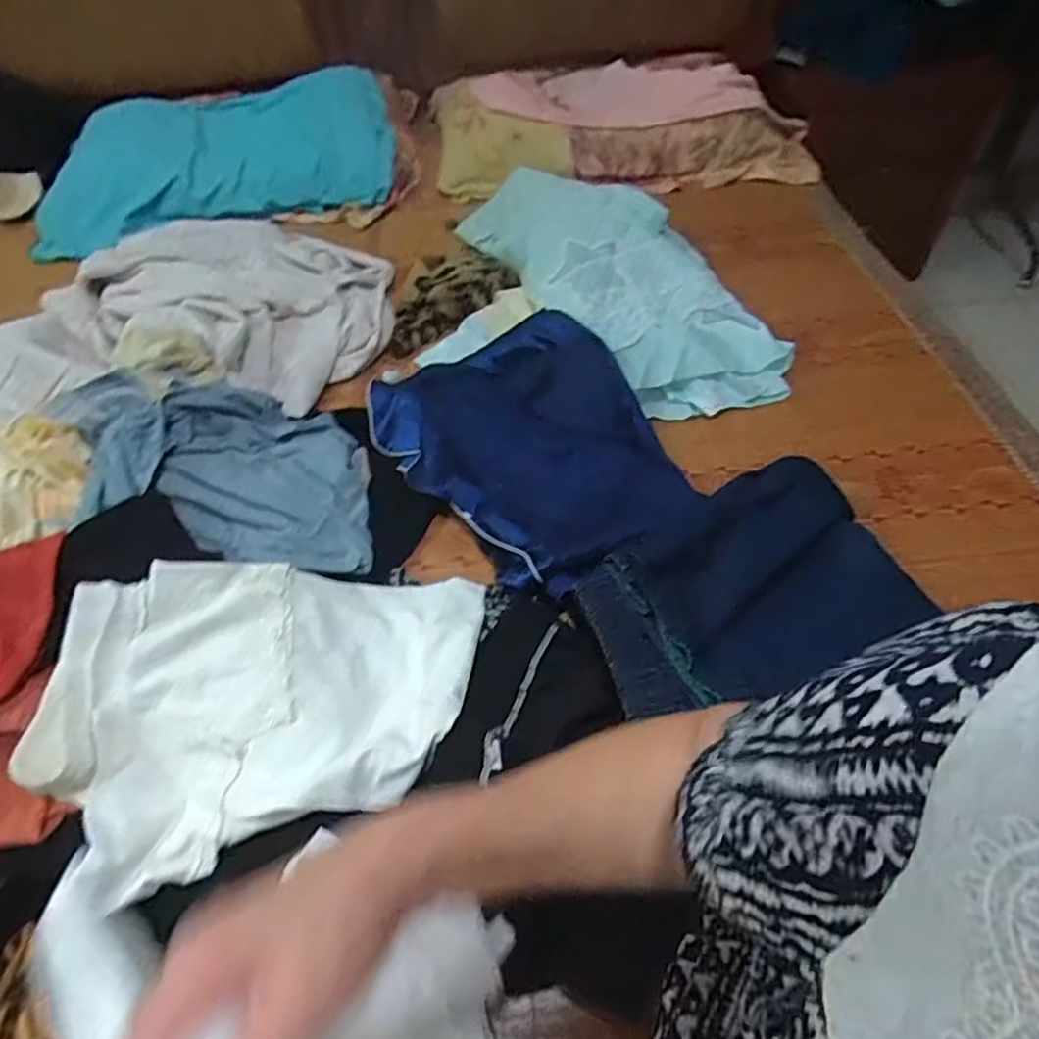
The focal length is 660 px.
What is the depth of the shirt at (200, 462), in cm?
73.5
